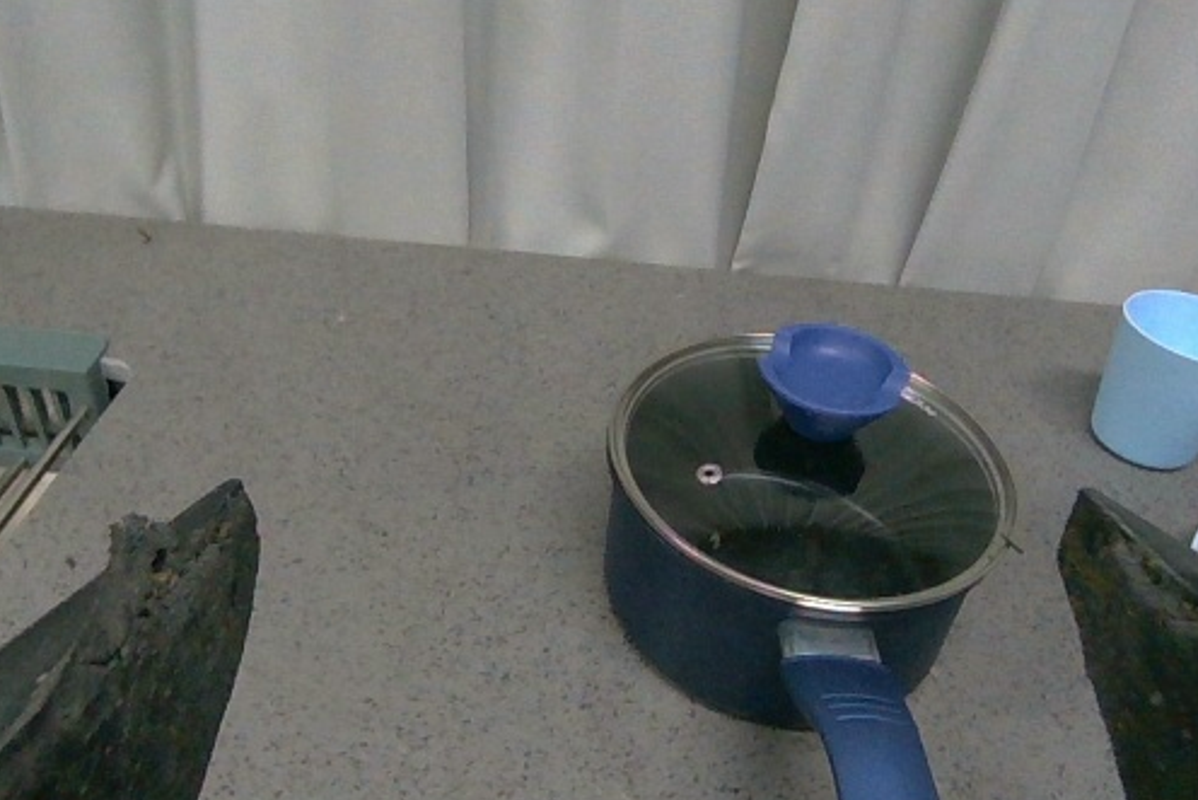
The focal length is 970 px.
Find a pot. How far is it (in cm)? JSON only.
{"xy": [747, 615], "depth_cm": 35.3}
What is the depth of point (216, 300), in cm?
64.1
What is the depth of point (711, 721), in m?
0.395
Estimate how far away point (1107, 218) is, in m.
0.678
